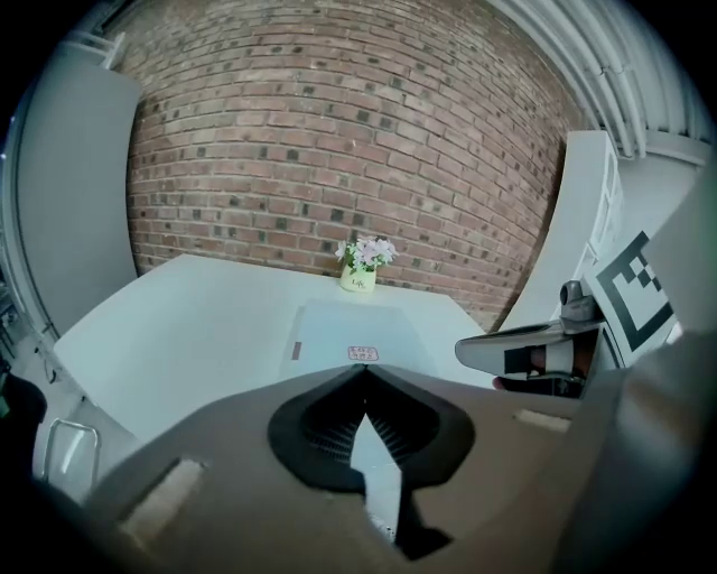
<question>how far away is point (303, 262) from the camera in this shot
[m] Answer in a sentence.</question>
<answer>The camera sees point (303, 262) at a depth of 0.619 m.</answer>
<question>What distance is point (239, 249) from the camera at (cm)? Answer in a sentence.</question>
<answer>From the lens, point (239, 249) is about 55.7 cm away.</answer>
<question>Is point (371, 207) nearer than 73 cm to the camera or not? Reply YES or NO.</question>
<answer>YES</answer>
